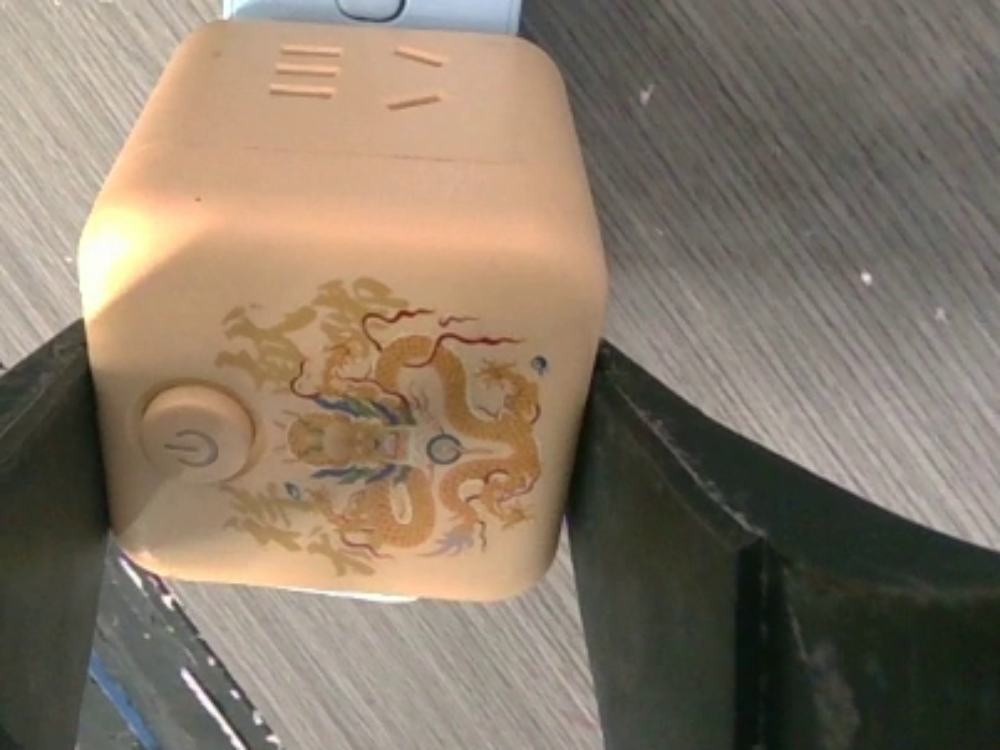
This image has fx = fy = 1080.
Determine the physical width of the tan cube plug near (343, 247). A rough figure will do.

2 in

